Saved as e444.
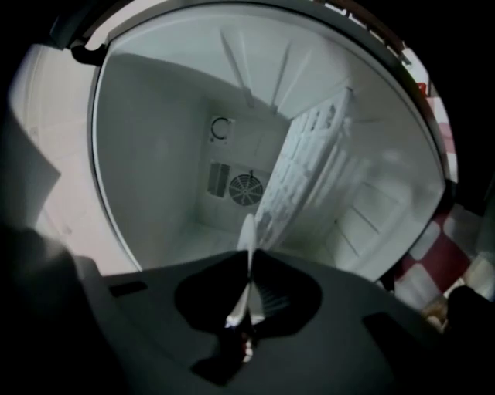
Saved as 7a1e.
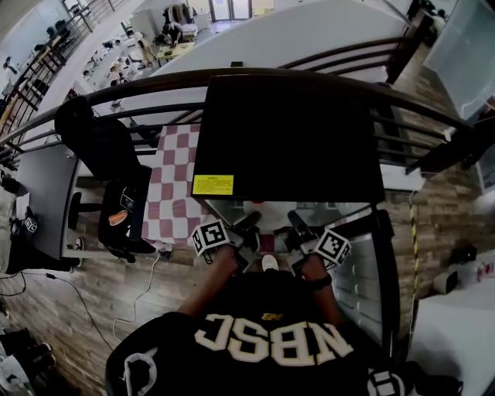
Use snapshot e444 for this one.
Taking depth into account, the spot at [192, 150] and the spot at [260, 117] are 15.3 cm apart.
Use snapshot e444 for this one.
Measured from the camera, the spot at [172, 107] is 12.4 cm away.
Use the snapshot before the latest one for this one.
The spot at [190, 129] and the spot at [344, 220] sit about 39.3 cm from each other.
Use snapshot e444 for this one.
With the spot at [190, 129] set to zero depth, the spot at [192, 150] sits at 3.4 cm.
